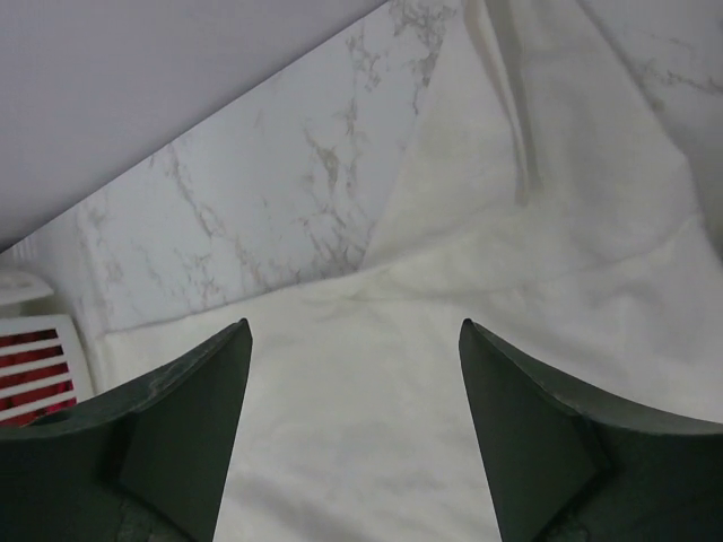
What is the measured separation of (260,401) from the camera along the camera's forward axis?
1.266ft

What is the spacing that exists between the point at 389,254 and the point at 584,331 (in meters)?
0.13

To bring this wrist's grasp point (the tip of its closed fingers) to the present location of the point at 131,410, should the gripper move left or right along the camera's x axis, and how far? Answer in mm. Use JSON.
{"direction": "left", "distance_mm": 39}

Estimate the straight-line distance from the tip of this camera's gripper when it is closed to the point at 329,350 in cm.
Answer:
19.5

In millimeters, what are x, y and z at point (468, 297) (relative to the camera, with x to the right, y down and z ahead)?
(68, 16, 276)

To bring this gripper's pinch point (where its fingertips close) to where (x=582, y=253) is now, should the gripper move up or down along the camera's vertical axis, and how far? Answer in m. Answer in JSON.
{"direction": "up", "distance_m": 0.031}

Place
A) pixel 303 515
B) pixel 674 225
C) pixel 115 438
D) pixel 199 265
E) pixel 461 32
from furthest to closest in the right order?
pixel 199 265, pixel 303 515, pixel 461 32, pixel 674 225, pixel 115 438

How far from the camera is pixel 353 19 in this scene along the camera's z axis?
0.983 ft

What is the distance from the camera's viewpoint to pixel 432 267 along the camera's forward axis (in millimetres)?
287

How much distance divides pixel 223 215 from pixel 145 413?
331 millimetres

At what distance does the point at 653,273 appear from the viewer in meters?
0.22

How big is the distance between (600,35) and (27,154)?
1.466 feet

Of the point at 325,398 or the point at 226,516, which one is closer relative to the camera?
the point at 325,398

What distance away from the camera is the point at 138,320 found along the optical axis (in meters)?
0.48

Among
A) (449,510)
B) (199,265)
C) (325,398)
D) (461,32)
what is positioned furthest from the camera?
(199,265)

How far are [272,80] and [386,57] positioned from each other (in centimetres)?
10.2

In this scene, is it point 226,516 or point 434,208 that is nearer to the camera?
point 434,208

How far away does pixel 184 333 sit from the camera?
43.5 cm

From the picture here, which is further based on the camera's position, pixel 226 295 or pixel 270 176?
pixel 226 295

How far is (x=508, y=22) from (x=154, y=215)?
0.36 metres

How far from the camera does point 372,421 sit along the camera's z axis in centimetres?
32.4

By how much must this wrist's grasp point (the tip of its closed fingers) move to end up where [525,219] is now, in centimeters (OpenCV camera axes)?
(9.7, -5.1, 10.4)

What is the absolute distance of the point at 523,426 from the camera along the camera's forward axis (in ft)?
0.30

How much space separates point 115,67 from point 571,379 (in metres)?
0.33

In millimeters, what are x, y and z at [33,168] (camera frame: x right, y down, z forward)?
(-312, -99, 418)

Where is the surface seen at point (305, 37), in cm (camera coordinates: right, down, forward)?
(-3.8, -16.5, 30.9)

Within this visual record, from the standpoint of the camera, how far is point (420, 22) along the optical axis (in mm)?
275
